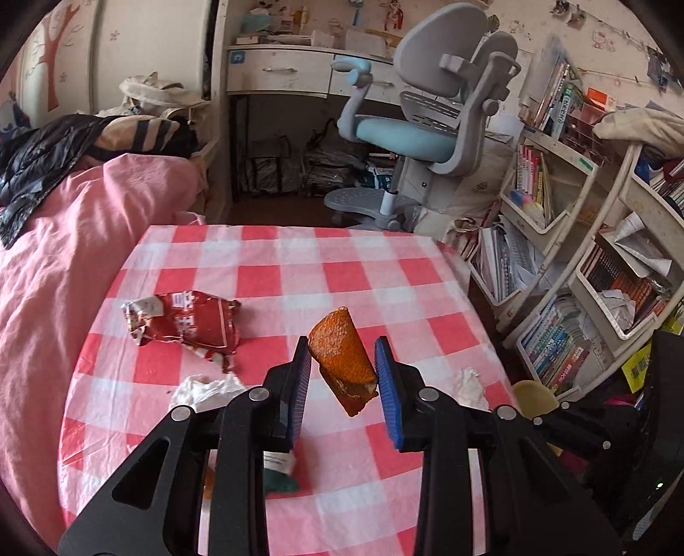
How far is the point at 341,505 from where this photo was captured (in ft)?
0.499

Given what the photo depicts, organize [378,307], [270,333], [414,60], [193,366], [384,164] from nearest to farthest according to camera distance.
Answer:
[193,366], [270,333], [378,307], [414,60], [384,164]

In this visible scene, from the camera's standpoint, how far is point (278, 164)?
122.6 centimetres

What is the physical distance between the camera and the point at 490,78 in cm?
40.6

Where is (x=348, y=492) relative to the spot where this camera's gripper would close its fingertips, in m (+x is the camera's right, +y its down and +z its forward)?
(0.007, 0.139, 0.031)

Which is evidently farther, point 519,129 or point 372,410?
point 519,129

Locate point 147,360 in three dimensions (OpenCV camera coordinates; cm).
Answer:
(-19.9, 8.5, 20.9)

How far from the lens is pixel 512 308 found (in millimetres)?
755

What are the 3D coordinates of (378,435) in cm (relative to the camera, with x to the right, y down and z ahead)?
(3.5, 14.0, 20.4)

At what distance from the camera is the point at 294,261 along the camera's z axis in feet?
1.153

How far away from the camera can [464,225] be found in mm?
892

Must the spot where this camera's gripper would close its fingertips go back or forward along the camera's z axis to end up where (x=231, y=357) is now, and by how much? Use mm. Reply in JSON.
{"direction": "forward", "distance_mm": 107}

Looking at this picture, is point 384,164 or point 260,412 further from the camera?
point 384,164

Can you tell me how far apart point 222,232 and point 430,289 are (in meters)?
0.316

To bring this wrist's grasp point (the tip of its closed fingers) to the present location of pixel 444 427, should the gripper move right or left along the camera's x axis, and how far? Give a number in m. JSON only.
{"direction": "right", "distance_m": 0.029}

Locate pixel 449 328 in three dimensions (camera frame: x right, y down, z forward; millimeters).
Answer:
(135, 62, 303)

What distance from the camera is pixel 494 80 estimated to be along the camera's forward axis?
40.9 centimetres

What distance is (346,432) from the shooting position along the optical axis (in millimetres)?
203

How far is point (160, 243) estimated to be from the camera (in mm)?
327

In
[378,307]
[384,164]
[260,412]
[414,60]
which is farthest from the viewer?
[384,164]

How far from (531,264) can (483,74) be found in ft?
2.209

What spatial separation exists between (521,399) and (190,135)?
3.876 feet

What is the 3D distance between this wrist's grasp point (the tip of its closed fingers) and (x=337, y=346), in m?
0.022

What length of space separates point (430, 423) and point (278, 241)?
34.4 centimetres

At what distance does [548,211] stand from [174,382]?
3.032ft

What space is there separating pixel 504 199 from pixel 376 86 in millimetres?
669
